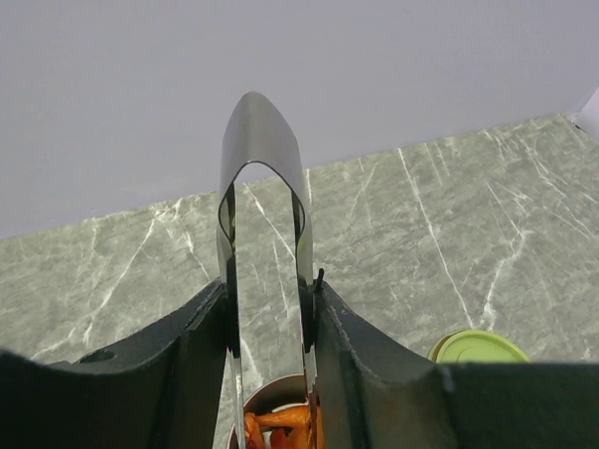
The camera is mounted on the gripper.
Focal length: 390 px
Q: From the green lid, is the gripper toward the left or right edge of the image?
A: Left.
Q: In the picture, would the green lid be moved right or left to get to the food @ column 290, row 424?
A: Left.
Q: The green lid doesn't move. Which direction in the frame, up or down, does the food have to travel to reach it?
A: Up.
